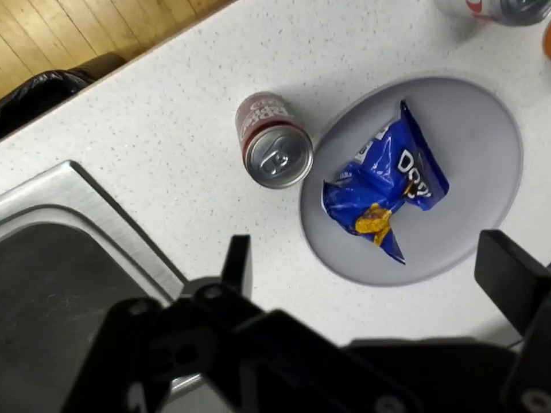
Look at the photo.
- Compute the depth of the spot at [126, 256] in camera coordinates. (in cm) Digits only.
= 47
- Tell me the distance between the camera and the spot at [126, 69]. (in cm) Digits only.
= 38
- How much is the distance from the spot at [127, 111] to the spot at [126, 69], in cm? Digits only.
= 4
